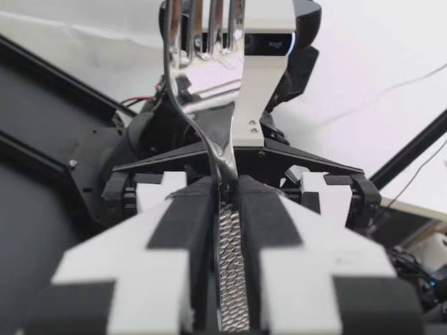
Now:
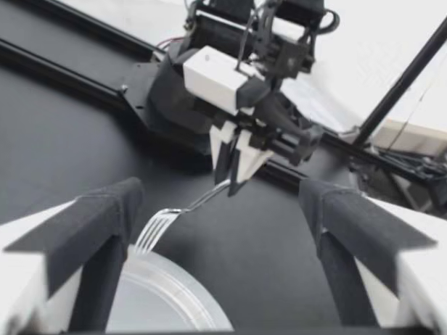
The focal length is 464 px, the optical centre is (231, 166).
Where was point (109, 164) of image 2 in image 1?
[40, 265]
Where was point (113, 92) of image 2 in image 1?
[59, 167]
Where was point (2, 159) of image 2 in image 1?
out of view
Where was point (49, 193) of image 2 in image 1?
out of view
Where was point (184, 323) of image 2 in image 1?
out of view
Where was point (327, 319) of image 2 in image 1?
out of view
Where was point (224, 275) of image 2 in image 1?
out of view
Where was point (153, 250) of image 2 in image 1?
out of view
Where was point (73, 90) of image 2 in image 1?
[12, 160]
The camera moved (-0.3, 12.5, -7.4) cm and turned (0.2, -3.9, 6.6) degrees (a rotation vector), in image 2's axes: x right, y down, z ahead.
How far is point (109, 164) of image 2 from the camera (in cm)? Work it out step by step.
Same point in image 1: (40, 265)
Lens distortion: small
Corrected for the turn = (40, 265) rotated by (-0.2, 3.9, -6.6) degrees = (88, 283)
Shift in y = 283 - 164 = 119 px
Pixels from centre = 283 - 166 = 117 px
Depth = (focal length * move down - pixels from centre * move ahead) / shift = (464 * 12.5 - 117 * (-7.4)) / 119 = (5800 - (-865.8)) / 119 = 6665.8 / 119 = 56.0 cm
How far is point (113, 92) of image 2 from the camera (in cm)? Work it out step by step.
Same point in image 1: (59, 167)
Lens distortion: small
Corrected for the turn = (59, 167) rotated by (-0.2, 3.9, -6.6) degrees = (95, 186)
Shift in y = 186 - 92 = 94 px
Pixels from centre = 186 - 166 = 20 px
Depth = (focal length * move down - pixels from centre * move ahead) / shift = (464 * 12.5 - 20 * (-7.4)) / 94 = (5800 - (-148)) / 94 = 5948 / 94 = 63.3 cm
